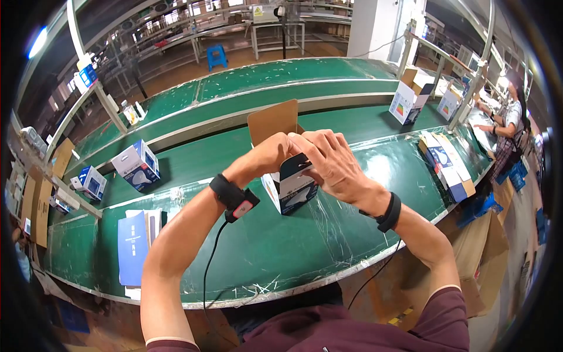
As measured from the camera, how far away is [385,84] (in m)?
0.956

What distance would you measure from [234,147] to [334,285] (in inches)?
23.68

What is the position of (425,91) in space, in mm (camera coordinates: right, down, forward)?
(639, -362, 534)

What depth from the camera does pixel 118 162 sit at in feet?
1.495

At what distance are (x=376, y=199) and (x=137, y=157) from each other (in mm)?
718

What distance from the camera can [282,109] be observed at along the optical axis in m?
0.375

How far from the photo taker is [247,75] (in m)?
1.027

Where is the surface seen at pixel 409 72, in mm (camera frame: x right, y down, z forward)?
(651, -505, 618)

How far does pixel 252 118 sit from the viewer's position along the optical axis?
362 millimetres

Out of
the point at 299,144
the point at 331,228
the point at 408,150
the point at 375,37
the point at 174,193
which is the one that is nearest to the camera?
the point at 299,144

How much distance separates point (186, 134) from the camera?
0.675 m

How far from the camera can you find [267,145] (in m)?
0.300

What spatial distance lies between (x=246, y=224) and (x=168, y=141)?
49.8cm

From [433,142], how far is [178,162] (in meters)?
1.136

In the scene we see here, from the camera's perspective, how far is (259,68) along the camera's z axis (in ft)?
3.541

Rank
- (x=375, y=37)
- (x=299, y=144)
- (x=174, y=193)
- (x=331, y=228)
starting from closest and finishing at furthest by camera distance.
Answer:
(x=299, y=144)
(x=331, y=228)
(x=174, y=193)
(x=375, y=37)

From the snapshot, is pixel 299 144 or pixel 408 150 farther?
pixel 408 150

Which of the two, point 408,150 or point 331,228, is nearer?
point 331,228

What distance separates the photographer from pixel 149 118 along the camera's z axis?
86.0 centimetres

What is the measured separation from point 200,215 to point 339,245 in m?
0.383

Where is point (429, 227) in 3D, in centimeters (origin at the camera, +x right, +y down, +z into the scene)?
(28.2, 10.1, 24.2)

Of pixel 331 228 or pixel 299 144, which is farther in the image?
pixel 331 228

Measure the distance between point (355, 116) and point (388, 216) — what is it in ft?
2.065
